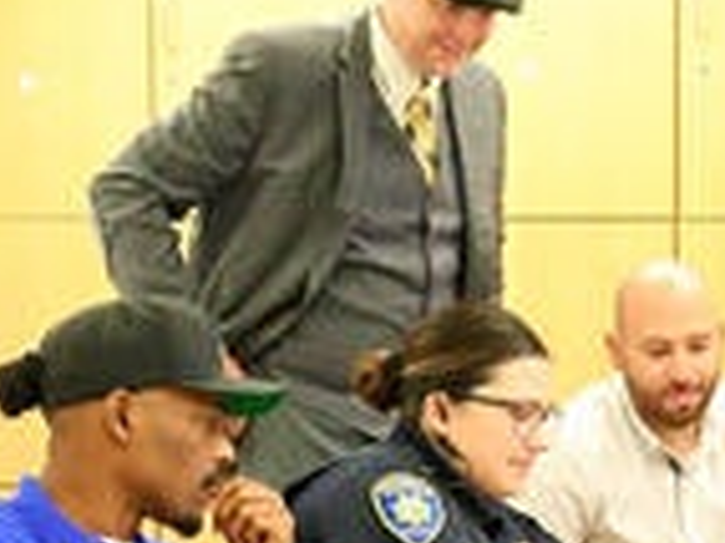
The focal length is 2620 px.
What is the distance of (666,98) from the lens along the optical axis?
412 cm

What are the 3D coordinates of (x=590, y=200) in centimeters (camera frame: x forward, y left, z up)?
(418, -36, 11)

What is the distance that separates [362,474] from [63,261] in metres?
2.13

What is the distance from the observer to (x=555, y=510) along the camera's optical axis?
3149mm

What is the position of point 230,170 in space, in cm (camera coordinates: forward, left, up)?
(317, 16, 12)

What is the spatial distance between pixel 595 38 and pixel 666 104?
16 centimetres

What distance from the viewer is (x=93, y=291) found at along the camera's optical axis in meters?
4.47

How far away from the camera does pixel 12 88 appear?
14.9 ft

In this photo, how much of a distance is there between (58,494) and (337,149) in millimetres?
1013

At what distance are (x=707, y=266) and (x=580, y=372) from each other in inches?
10.4

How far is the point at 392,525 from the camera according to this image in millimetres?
2420

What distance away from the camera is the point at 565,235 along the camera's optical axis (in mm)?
4186

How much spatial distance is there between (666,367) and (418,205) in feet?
1.20

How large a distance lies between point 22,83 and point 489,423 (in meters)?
2.15

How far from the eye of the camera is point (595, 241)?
13.7ft

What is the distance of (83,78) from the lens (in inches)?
176

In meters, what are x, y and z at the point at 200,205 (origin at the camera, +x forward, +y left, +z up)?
(3.22, 0.20, 0.08)

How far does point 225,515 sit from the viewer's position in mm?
2379
